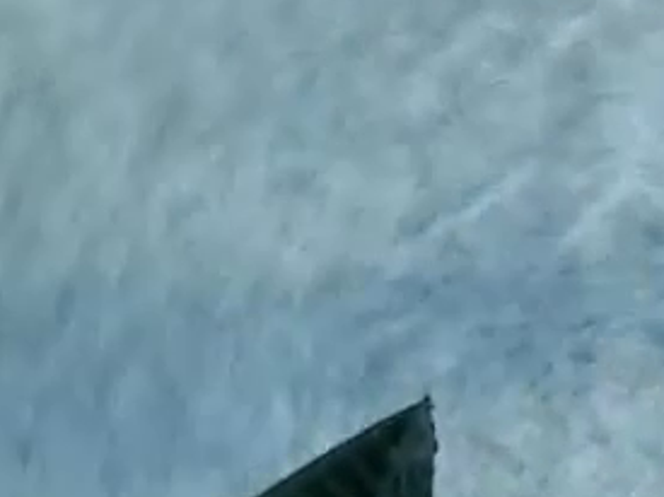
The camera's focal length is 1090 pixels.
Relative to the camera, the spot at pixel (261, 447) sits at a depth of 0.187 m.
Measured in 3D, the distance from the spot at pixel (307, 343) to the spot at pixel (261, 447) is 0.022 m.
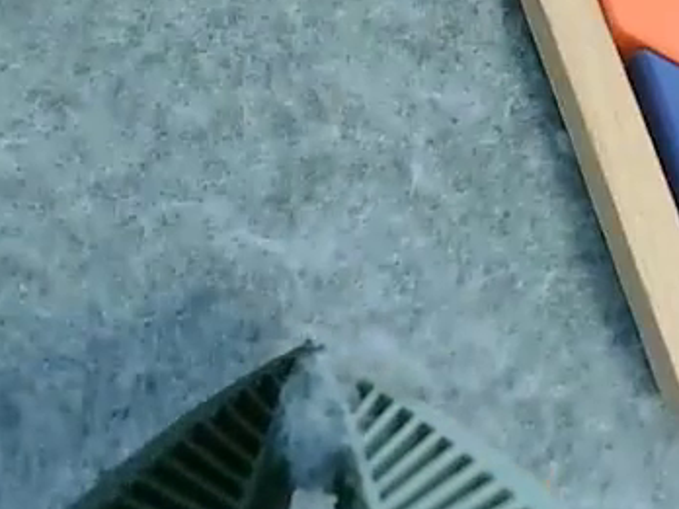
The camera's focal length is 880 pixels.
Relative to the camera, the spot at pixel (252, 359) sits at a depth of 0.143 m.
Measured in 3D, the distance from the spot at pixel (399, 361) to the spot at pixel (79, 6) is 0.084 m.
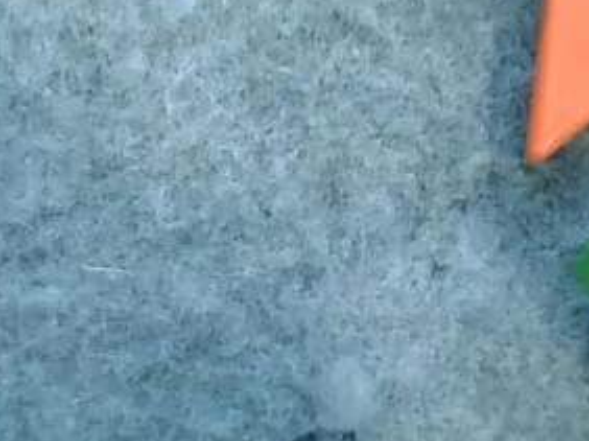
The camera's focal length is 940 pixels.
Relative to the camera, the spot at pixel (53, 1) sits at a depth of 0.142 m.
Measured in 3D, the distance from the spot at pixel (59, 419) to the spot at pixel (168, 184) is 0.037 m.
